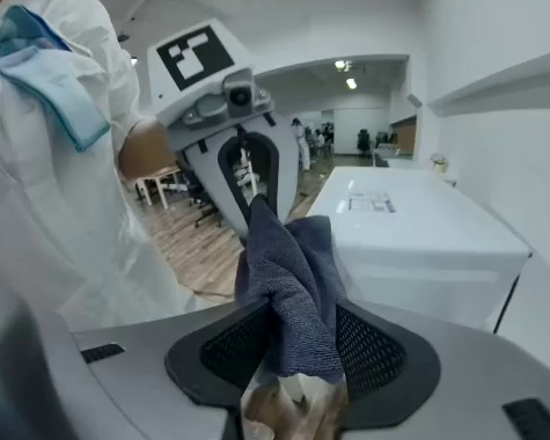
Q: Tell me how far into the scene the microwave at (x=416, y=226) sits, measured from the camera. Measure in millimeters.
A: approx. 181 millimeters
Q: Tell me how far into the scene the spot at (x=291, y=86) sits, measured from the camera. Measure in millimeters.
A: approx. 4294 millimeters
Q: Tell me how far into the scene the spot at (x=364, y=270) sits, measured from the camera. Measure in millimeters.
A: approx. 174 millimeters
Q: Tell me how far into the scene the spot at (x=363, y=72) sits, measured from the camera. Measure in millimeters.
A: approx. 3392 millimeters
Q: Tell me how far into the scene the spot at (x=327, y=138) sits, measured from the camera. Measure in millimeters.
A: approx. 4744 millimeters
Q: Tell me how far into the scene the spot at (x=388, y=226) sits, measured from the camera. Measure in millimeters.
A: approx. 192 millimeters
